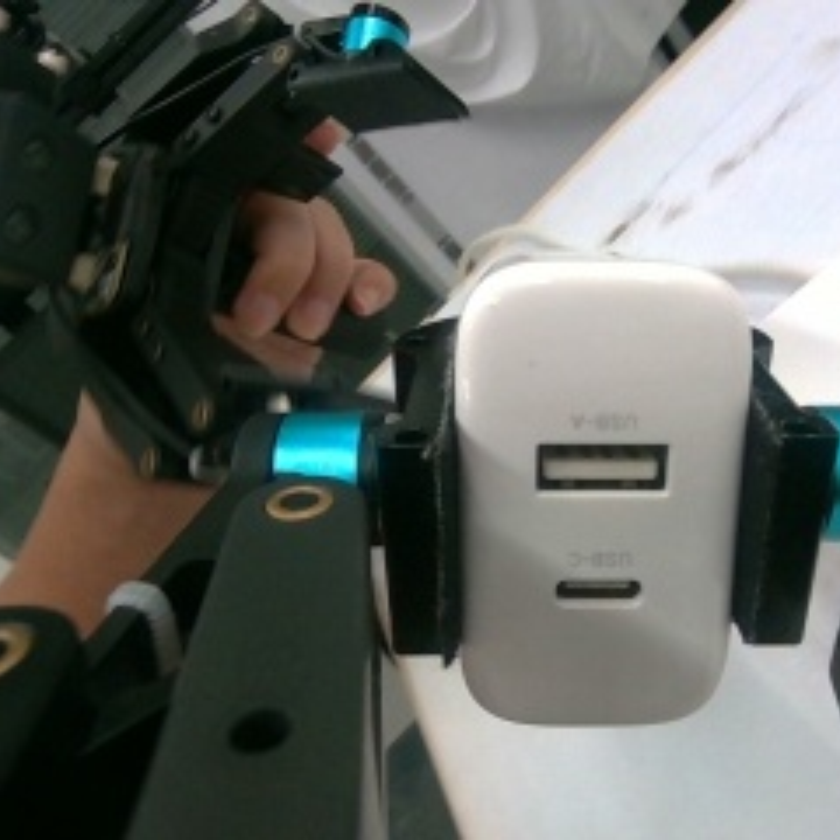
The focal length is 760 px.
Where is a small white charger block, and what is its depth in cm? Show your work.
Location: (603, 344)
Edges: (603, 264), (603, 722)
Span in pixels = 722 - 264 = 458 px
True span ≈ 5.7 cm
Depth = focal length * true span / span in pixels = 760 * 5.7 / 458 = 9.5 cm
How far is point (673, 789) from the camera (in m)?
0.192
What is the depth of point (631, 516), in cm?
9.1
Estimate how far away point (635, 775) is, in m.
0.202
